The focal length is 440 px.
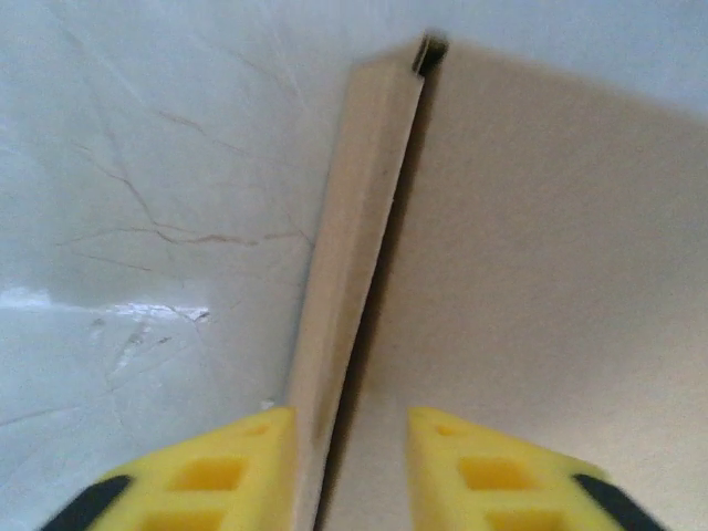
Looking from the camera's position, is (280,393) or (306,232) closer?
(306,232)

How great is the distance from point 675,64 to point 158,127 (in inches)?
7.73

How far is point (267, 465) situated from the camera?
0.218ft

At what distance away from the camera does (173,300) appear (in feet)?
0.358

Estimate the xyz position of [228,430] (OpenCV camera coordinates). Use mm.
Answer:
(-22, 30, 78)

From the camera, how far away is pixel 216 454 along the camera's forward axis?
70mm

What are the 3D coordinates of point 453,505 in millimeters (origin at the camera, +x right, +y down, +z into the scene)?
(14, 32, 57)

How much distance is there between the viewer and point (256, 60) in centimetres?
9.3

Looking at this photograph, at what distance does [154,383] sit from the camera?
4.62 inches

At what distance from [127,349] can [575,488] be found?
100 millimetres

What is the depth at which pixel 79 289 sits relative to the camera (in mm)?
96

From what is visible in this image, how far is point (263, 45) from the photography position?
0.093 metres

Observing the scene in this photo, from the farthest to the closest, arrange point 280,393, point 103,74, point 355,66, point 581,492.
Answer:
1. point 280,393
2. point 355,66
3. point 103,74
4. point 581,492

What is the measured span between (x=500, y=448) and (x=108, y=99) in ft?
0.313

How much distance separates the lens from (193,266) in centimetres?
10.7

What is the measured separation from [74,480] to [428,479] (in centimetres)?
10.5

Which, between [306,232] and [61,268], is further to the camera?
[306,232]

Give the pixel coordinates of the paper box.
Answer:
(553,278)
